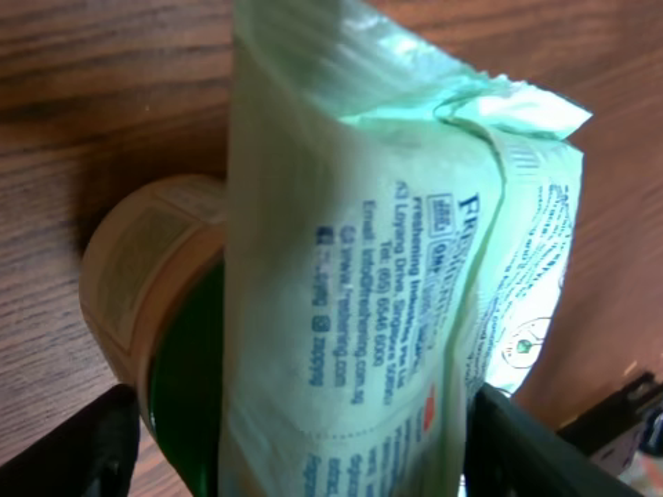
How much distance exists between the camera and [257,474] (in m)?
0.065

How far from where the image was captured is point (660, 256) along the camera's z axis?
0.341 m

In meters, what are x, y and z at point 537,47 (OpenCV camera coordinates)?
(0.087, -0.085, 0.198)

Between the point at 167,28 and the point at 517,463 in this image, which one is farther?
the point at 167,28

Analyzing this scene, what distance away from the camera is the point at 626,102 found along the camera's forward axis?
0.804ft

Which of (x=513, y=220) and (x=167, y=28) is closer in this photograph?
(x=513, y=220)

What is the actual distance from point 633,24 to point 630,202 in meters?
0.109

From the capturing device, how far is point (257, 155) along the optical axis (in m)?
0.059

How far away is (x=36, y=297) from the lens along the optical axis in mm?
133

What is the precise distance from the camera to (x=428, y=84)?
0.071m

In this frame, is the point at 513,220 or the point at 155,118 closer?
the point at 513,220

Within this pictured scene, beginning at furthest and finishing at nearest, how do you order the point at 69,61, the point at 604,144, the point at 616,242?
the point at 616,242 → the point at 604,144 → the point at 69,61

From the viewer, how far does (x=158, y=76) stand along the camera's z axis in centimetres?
12.6

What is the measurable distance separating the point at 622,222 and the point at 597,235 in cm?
2.3

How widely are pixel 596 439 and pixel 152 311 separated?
0.402 metres

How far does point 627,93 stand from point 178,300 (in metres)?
0.254

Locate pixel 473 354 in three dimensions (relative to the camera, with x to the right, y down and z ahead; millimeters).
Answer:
(24, 18, 78)

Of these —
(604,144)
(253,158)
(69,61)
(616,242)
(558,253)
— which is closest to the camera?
(253,158)

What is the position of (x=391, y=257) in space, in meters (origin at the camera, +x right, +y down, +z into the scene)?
(0.008, 0.001, 0.059)

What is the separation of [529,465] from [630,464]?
44.5cm

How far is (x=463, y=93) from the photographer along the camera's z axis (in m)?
0.075

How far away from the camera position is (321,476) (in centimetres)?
6.3

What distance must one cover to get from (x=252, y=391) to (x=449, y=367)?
0.107 feet
